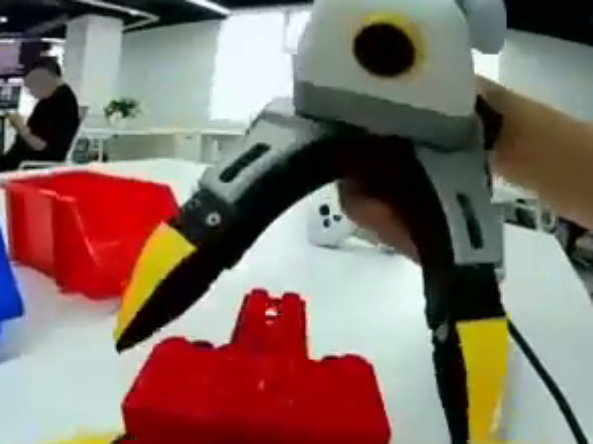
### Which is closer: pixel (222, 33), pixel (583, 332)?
pixel (583, 332)

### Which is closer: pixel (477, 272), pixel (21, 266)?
pixel (477, 272)

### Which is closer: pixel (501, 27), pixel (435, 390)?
pixel (501, 27)

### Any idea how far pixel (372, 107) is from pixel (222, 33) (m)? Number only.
5.787

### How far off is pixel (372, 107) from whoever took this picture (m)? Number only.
0.169

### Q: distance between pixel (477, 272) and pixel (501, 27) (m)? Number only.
0.105

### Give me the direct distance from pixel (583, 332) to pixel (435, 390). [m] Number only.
0.223

